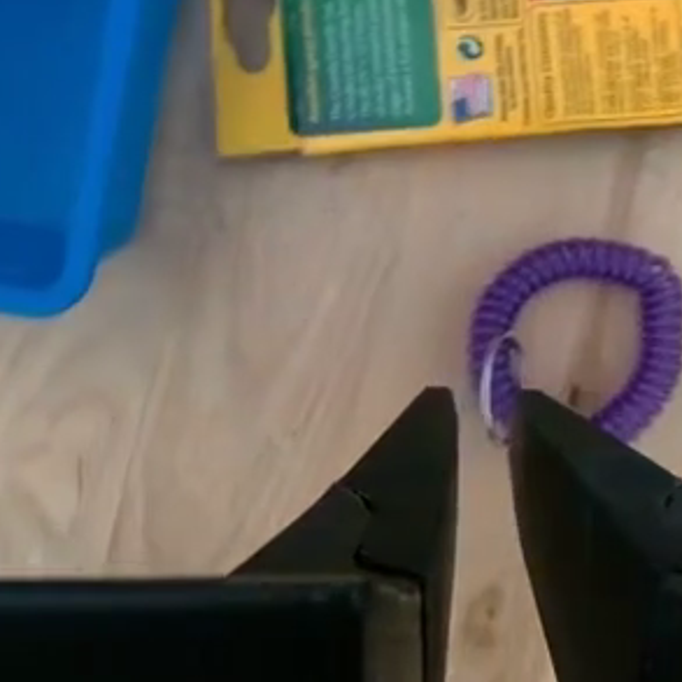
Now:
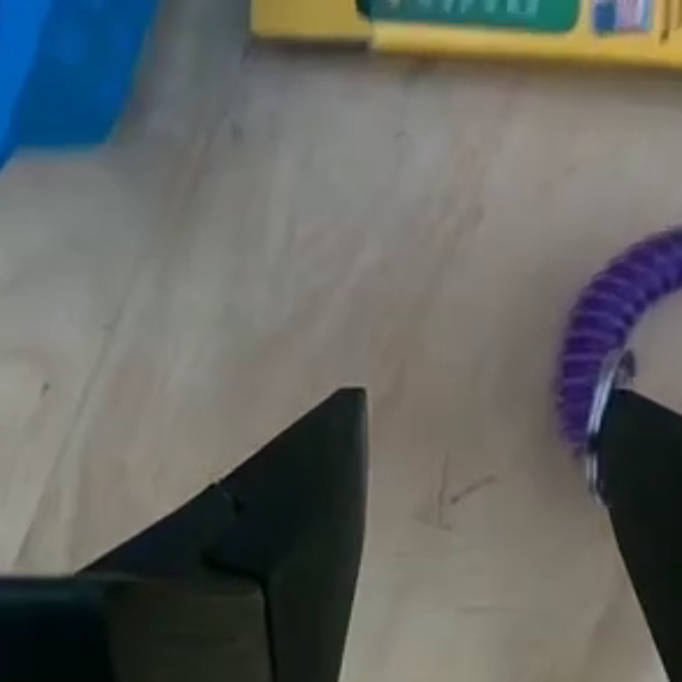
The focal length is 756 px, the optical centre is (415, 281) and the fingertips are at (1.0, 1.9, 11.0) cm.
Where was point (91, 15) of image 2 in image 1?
[124, 159]
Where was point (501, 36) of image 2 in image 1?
[391, 133]
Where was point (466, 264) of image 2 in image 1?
[395, 293]
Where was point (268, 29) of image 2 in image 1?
[231, 151]
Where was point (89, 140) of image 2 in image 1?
[122, 242]
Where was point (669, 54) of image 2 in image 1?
[509, 128]
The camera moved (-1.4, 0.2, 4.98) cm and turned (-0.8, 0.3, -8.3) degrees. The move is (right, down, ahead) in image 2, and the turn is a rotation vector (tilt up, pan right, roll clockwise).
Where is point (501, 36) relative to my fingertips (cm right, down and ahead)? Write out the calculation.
Same point in image 1: (391, 133)
Lens distortion: small
Without the rotation = (391, 133) rotated by (0.8, -0.3, 8.3) degrees = (409, 120)
Shift in x = 409 - 501 = -92 px
Pixels from centre = 409 - 415 = -6 px
Depth = (focal length * move right - pixels from centre * move ahead) / shift = (756 * (-1.4) - (-6) * 4.98) / (-92) = (-1058.4 - (-29.88)) / (-92) = -1028.52 / (-92) = 11.2 cm
Right of the camera = (x - centre x) * depth / focal length = (501 - 415) * 11.2 / 756 = 1.3 cm
Down from the camera = (y - centre y) * depth / focal length = (36 - 281) * 11.2 / 756 = -3.6 cm
From the fingertips = (right, down, depth) - fingertips = (1.3, -3.6, 11.2) - (1.0, 1.9, 11.0) = (0.3, -5.5, 0.2) cm
If I closed now, would that point be between the fingertips? no
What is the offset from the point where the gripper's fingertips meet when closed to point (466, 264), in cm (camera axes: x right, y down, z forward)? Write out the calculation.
Same point in image 1: (395, 293)
Lens distortion: small
Without the rotation = (395, 293) rotated by (0.8, -0.3, 8.3) degrees = (390, 279)
Shift in x = 390 - 466 = -76 px
Pixels from centre = 390 - 415 = -25 px
Depth = (focal length * move right - pixels from centre * move ahead) / shift = (756 * (-1.4) - (-25) * 4.98) / (-76) = (-1058.4 - (-124.5)) / (-76) = -933.9 / (-76) = 12.3 cm
Right of the camera = (x - centre x) * depth / focal length = (466 - 415) * 12.3 / 756 = 0.8 cm
Down from the camera = (y - centre y) * depth / focal length = (264 - 281) * 12.3 / 756 = -0.3 cm
From the fingertips = (right, down, depth) - fingertips = (0.8, -0.3, 12.3) - (1.0, 1.9, 11.0) = (-0.2, -2.2, 1.3) cm
If I closed now, would that point be between the fingertips? no
